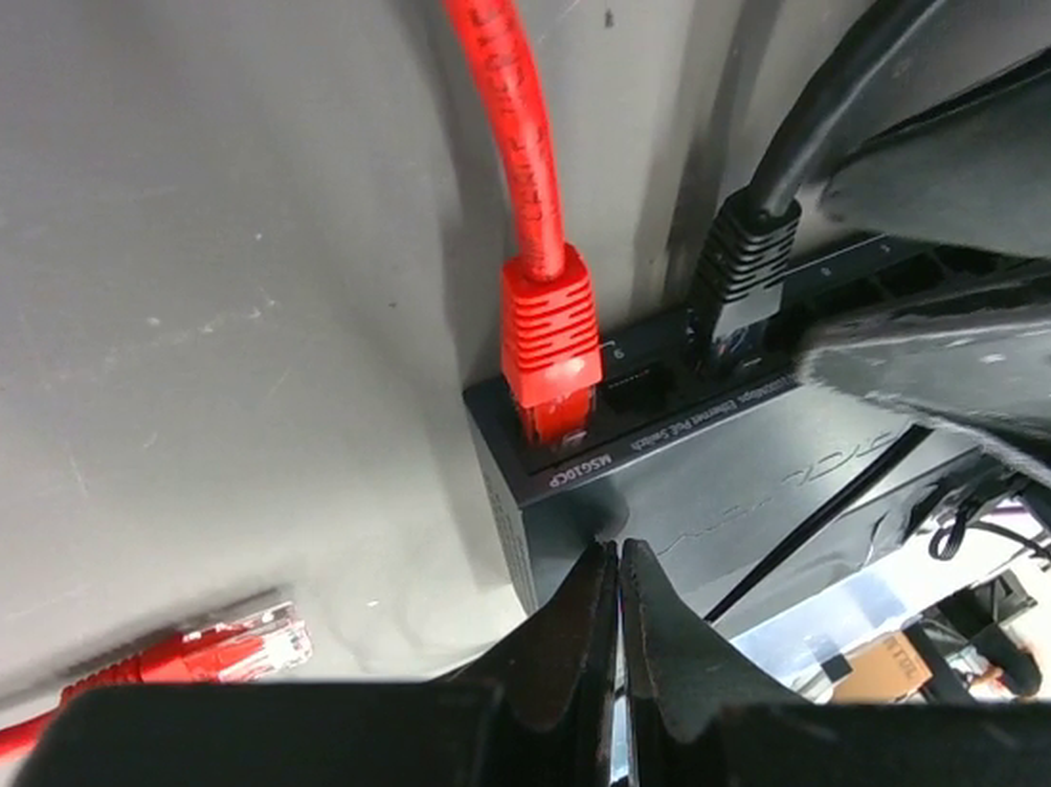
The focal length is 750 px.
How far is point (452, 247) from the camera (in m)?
0.102
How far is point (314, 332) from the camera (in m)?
0.102
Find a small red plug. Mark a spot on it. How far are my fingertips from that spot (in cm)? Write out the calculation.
Where the fingertips would meet: pixel (617, 557), depth ≈ 14.9 cm
Small red plug: pixel (550, 324), depth ≈ 10.1 cm
Ahead = object depth - fingertip depth = 10.1 - 14.9 = -4.8 cm
Right of the fingertips ≈ -0.9 cm
Down from the fingertips ≈ -3.8 cm
Straight-line distance = √(ahead² + right² + down²) = √((-4.8)² + (-0.9)² + (-3.8)²) = 6.2 cm
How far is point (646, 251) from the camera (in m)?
0.122
